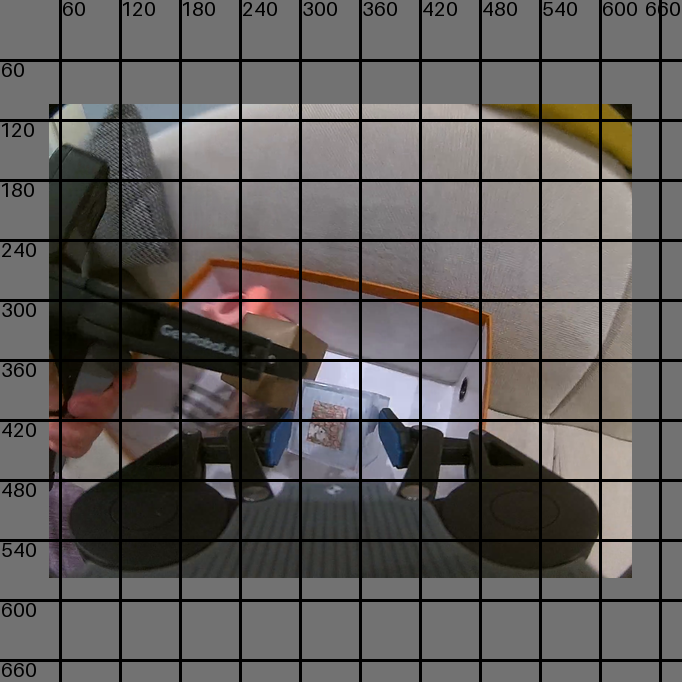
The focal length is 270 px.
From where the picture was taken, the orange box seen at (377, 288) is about 22cm away.
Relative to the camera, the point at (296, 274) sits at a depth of 24cm.
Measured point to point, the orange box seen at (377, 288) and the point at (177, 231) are 29cm apart.
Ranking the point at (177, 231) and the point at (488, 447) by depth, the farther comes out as the point at (177, 231).
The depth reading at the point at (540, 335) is 18cm.
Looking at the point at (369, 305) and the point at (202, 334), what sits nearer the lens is the point at (202, 334).
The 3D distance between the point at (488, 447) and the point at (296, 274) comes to 21cm.
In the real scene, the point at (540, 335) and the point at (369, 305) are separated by 15cm, point to point.
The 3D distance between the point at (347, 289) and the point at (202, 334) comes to 15cm.
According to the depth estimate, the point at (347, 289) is 23cm from the camera.
